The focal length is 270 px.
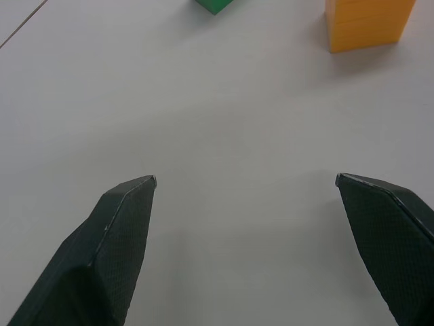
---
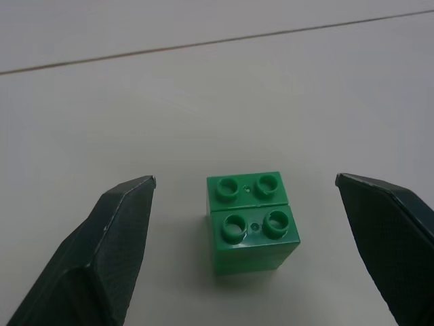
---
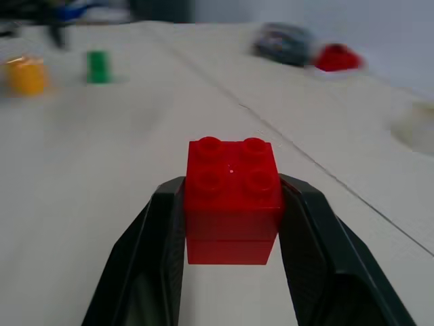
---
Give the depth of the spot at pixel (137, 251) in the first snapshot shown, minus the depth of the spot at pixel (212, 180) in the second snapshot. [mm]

-31 millimeters

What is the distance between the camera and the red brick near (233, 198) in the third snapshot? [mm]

around 81 millimeters

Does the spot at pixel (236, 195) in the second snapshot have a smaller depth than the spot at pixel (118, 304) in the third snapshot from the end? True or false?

false

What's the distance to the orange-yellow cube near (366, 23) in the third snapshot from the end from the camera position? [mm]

around 119 millimeters

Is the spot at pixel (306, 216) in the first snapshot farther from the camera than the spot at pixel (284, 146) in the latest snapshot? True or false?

false

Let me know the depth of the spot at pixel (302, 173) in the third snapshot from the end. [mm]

around 110 millimeters

